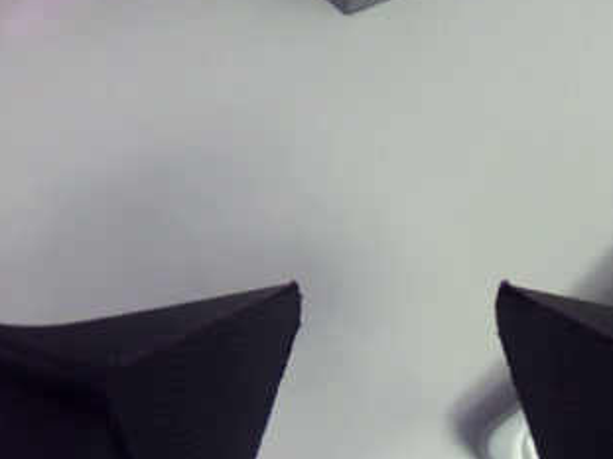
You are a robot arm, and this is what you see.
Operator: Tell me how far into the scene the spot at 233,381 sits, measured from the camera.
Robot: 3.3 in
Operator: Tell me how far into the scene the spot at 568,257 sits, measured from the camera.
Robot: 8.8 in
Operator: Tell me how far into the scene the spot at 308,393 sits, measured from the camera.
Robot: 8.5 in
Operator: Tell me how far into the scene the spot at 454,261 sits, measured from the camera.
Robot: 9.0 in
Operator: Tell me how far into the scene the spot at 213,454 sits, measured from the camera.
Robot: 3.0 in
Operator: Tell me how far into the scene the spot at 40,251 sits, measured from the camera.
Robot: 9.9 in
